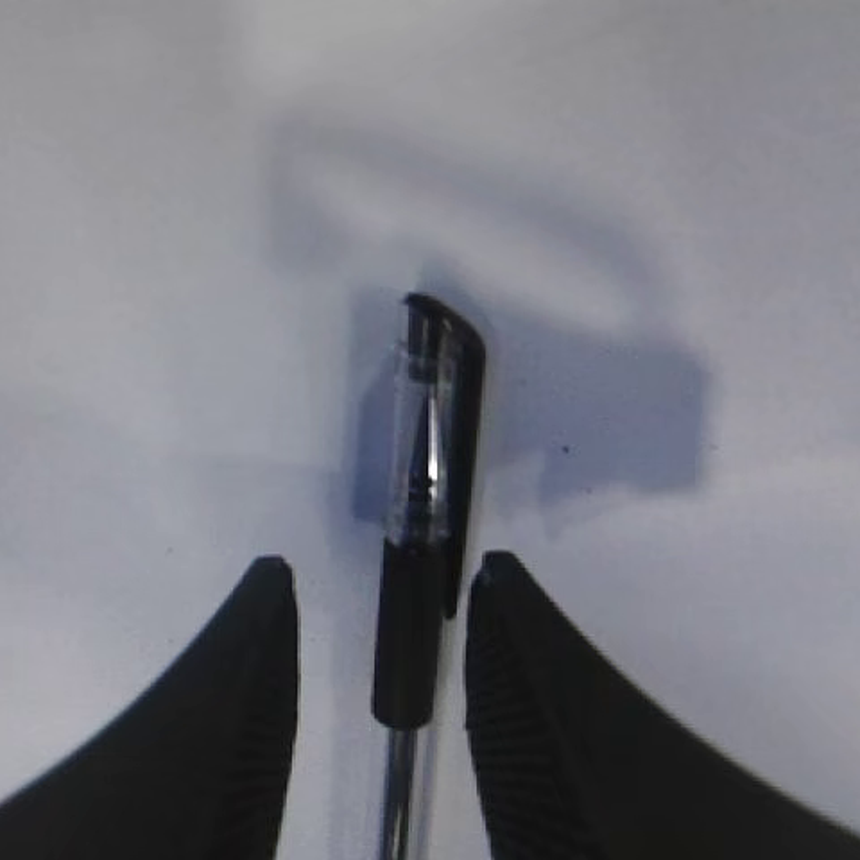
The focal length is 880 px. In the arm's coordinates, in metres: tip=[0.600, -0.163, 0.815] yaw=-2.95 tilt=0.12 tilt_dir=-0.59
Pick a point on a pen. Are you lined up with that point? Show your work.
Pen: at (423, 520)
Where the gripper would land: (381, 526)
Error right in the picture: about 0.006 m
Error up in the picture: about 0.002 m
Picture right, in the arm's axes = (cos(yaw), sin(yaw)) = (cos(-2.95), sin(-2.95)) = (-0.982, -0.190)
Picture up, in the arm's axes = (-sin(yaw), cos(yaw)) = (0.190, -0.982)
Move = error right * picture right + error up * picture up = 0.006 * (-0.982, -0.190) + 0.002 * (0.190, -0.982) = (-0.006, -0.003) m
Target = tip + move = (0.600, -0.163) + (-0.006, -0.003) = (0.594, -0.166) m
Length of the move = sqrt((-0.006)^2 + (-0.003)^2) = 0.007 m
Lined up (within 0.02 m)? 0.007 < 0.02, so yes
